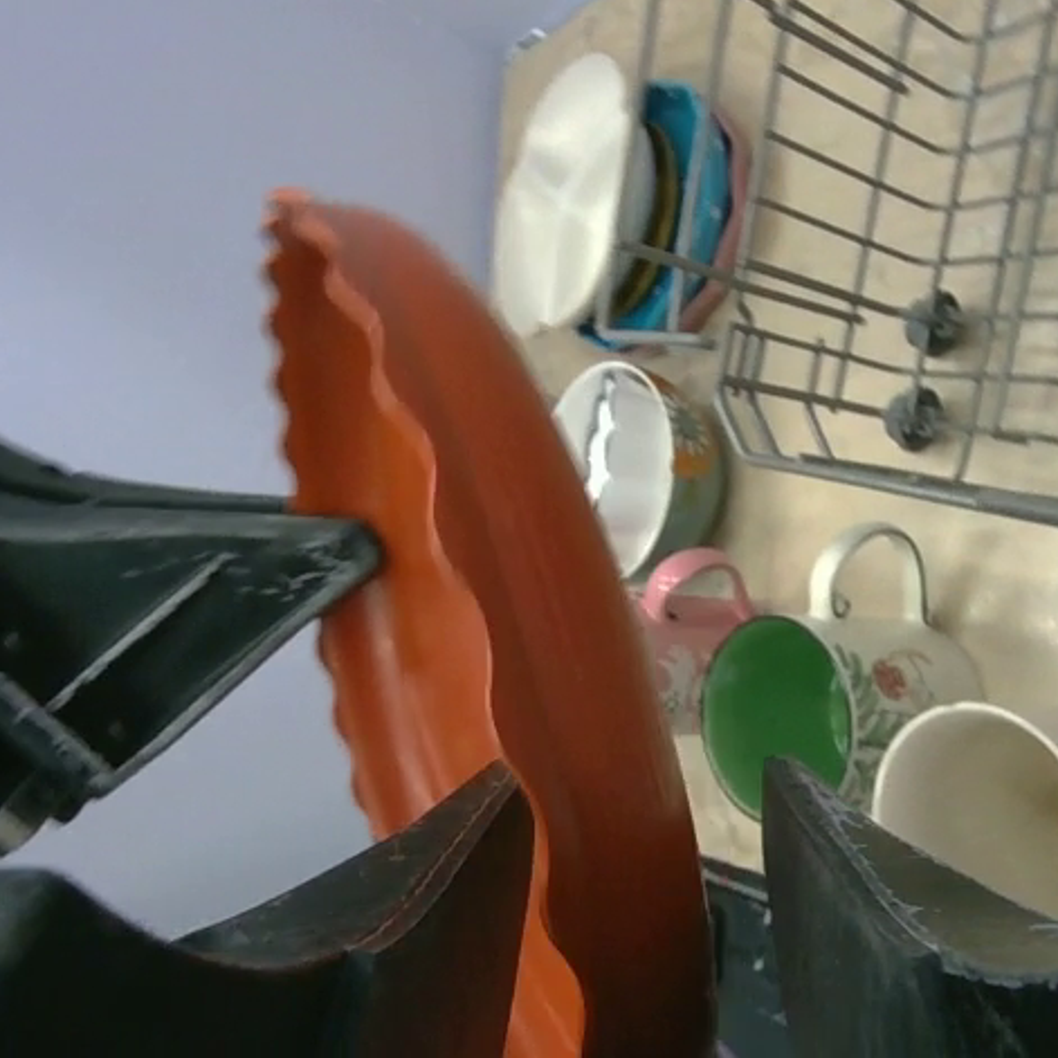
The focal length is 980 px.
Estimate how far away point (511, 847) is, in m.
0.117
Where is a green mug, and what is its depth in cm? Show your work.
Position in the image: (800, 699)
Opposite edges: (724, 788), (927, 607)
Size in pixels = √((927 - 724)² + (788 - 607)²) = 272 px
Real size ≈ 14.4 cm
Distance from the camera = focal length × real size / size in pixels = 980 × 14.4 / 272 = 51.9 cm
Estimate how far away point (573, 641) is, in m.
0.121
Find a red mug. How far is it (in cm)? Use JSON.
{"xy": [688, 621], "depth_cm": 56.0}
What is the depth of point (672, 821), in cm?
12.5
